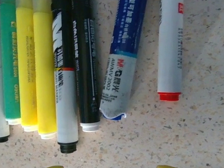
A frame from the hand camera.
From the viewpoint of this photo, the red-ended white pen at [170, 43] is 13.1 cm away.
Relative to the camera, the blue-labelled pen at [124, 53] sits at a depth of 13.3 cm.
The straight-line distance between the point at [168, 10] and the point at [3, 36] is 12.8 cm.
